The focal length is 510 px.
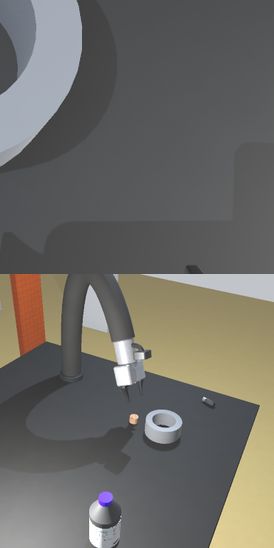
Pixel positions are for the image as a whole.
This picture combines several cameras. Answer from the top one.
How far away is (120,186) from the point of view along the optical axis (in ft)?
0.834

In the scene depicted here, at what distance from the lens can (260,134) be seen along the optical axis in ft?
0.959

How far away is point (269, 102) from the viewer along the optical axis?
300mm

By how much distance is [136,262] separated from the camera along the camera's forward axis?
248 mm

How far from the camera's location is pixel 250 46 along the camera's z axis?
11.99 inches
